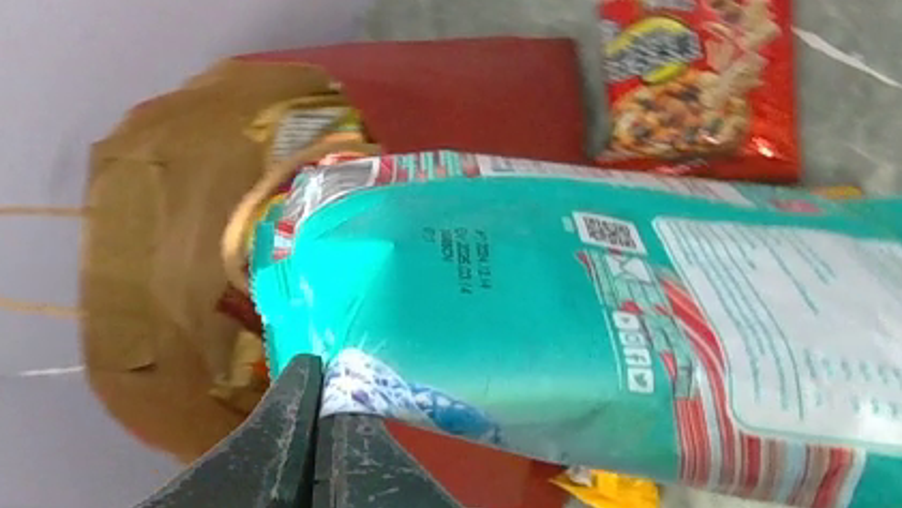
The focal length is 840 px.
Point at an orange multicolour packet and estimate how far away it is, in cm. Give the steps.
Position in the image: (695, 18)
Edges: (603, 52), (793, 52)
Span in the image = 793 - 603 = 190 px
Real span ~ 10.1 cm
Depth = focal length * real span / span in the image = 840 * 10.1 / 190 = 44.7 cm
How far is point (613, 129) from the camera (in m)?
0.489
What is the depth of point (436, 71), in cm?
42.0
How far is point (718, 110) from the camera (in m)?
0.459
